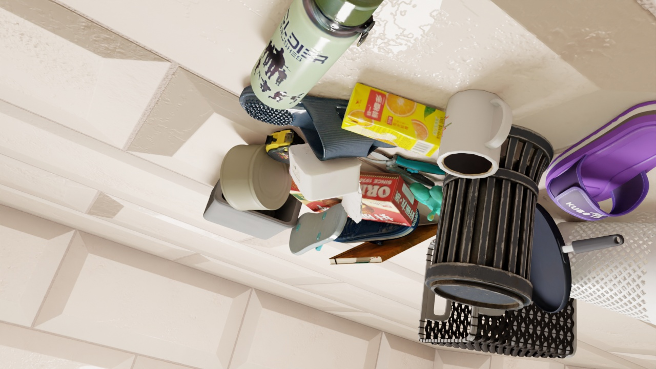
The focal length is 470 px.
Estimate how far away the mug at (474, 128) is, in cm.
59.7
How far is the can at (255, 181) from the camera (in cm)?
88.9
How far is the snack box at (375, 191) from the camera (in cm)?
92.7
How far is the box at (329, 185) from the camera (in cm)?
79.4
